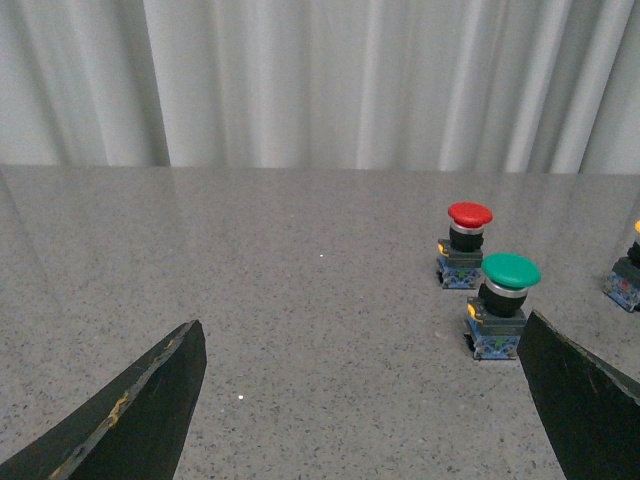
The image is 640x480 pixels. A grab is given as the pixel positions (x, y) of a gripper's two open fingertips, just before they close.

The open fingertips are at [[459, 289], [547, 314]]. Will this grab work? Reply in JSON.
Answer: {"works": true}

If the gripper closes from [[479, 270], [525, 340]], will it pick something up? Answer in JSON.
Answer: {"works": true}

